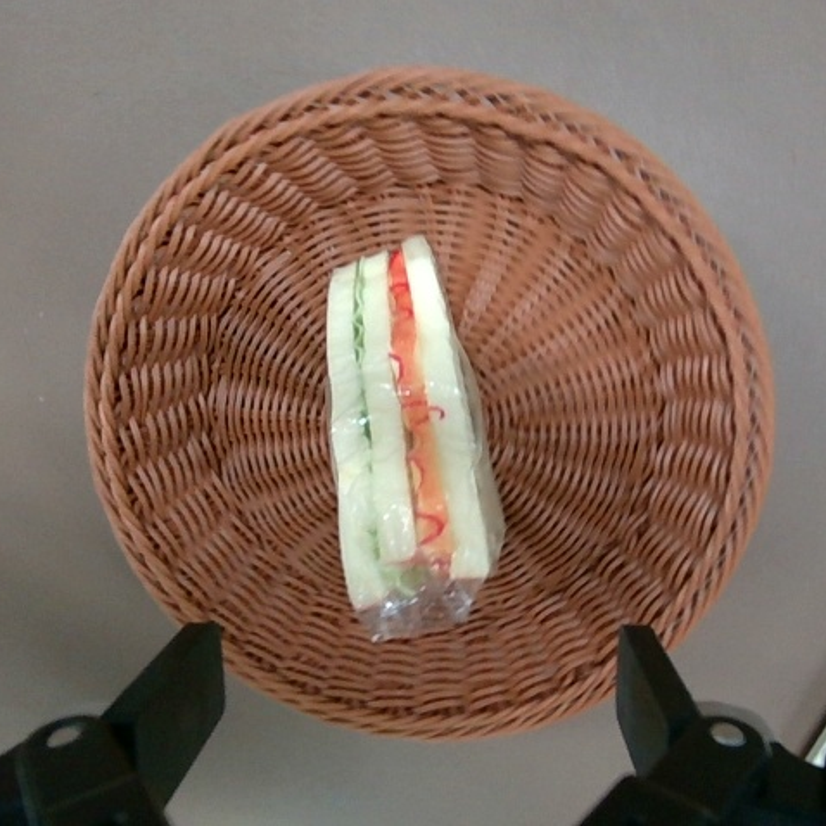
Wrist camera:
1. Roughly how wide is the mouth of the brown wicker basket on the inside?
271 millimeters
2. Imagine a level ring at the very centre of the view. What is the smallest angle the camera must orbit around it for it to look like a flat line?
75°
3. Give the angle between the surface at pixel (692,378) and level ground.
67°
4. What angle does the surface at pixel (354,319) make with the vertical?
45°
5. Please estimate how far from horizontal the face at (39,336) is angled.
0°
